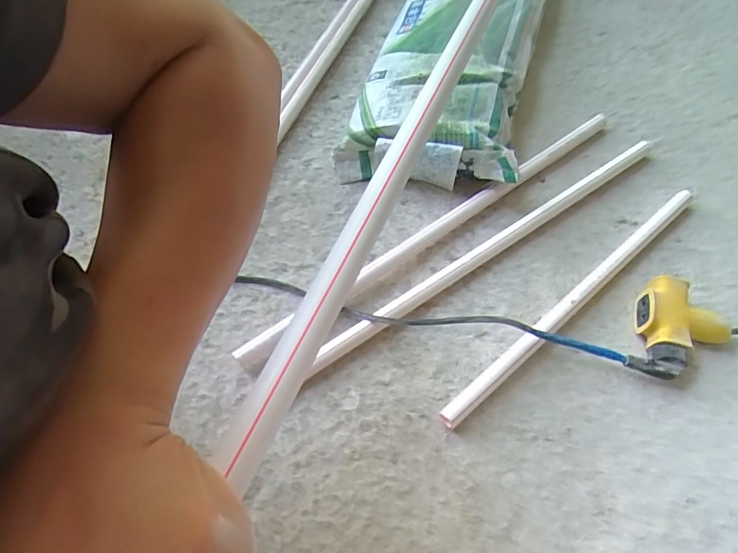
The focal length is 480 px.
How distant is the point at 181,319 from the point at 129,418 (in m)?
0.05

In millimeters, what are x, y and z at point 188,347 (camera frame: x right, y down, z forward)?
(-84, 33, 224)

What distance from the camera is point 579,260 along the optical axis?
595 mm

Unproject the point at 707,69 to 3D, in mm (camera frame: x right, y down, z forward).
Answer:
(541, -331, 768)

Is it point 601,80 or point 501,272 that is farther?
point 601,80

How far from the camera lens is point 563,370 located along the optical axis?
52.1 centimetres

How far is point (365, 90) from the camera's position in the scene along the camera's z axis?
685mm

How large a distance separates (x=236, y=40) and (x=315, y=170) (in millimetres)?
404

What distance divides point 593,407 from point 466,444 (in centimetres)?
14.1

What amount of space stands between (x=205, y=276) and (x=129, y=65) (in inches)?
4.27

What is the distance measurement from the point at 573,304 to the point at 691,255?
19.0cm

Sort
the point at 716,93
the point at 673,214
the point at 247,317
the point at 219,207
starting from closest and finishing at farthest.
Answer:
the point at 219,207 < the point at 247,317 < the point at 673,214 < the point at 716,93

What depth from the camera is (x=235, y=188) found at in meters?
0.25

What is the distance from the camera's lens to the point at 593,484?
0.46 m

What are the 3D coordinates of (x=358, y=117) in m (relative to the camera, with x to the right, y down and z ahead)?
(-0.014, -0.220, 0.666)

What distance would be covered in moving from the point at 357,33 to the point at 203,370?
66.1 cm

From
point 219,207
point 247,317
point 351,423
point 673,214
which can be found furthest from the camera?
point 673,214

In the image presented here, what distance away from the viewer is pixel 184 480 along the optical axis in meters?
0.18

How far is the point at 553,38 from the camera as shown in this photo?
32.09 inches

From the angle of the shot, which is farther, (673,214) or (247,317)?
(673,214)

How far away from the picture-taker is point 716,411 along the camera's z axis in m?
0.50

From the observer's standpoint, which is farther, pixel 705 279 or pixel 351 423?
pixel 705 279

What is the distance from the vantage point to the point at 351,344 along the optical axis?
0.53 m
